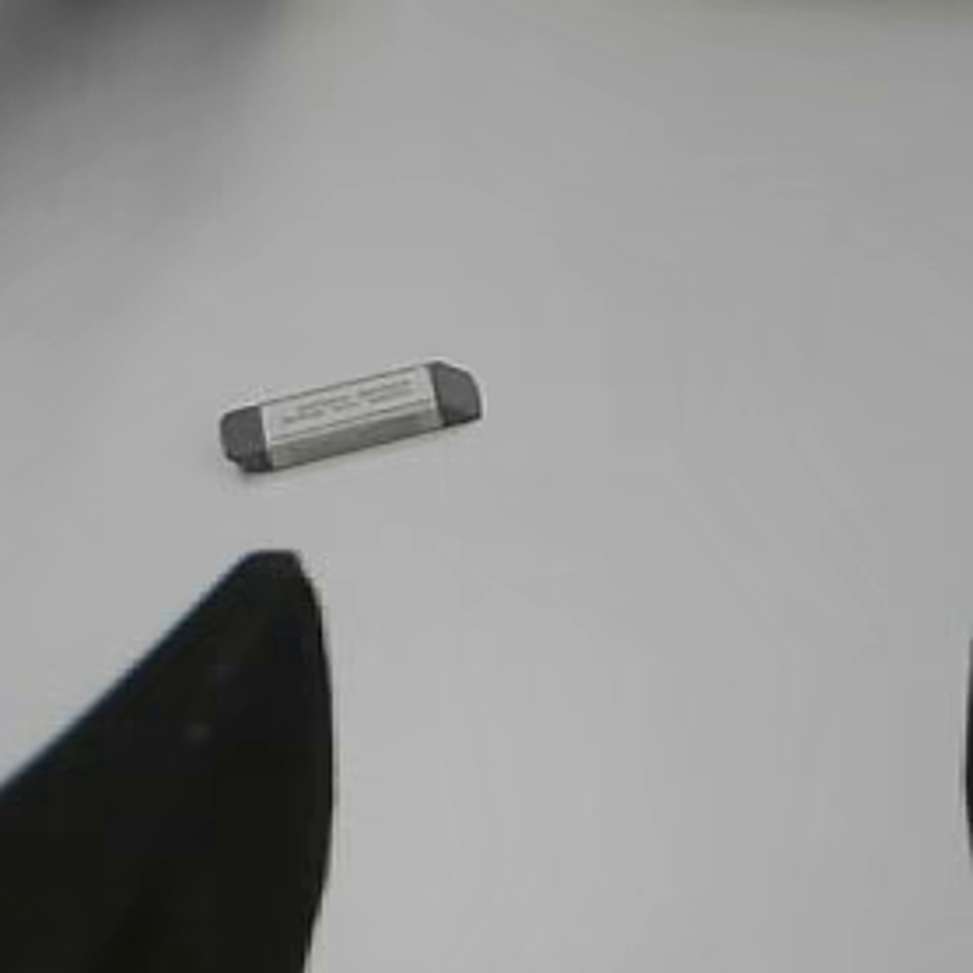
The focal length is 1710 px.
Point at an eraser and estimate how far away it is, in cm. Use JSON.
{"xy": [372, 411], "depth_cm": 43.3}
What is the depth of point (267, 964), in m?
0.10
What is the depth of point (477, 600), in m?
0.41
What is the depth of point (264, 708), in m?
0.10
